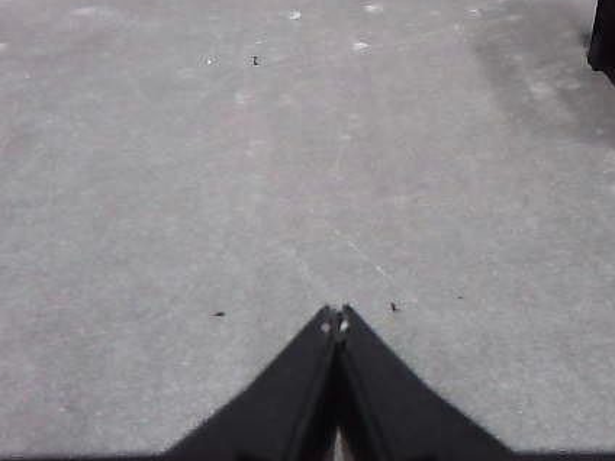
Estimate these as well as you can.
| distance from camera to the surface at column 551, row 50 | 43.2 centimeters |
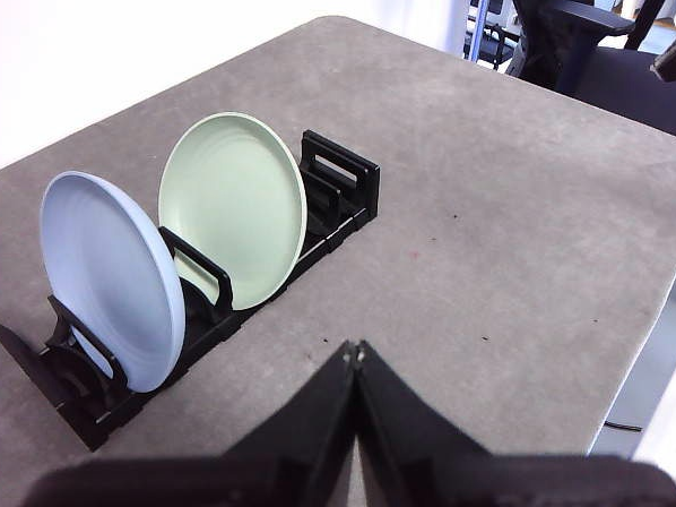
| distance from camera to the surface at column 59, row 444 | 45.7 centimeters |
